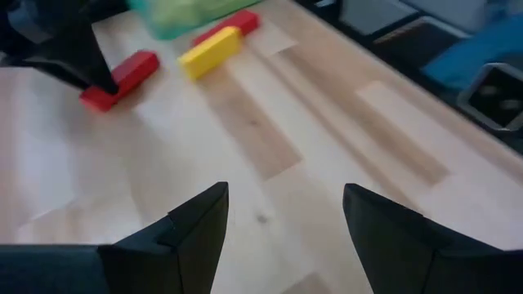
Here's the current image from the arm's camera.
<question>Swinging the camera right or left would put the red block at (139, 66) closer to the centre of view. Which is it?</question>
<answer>Left</answer>
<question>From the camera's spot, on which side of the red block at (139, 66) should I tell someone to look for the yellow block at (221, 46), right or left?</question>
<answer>Right</answer>
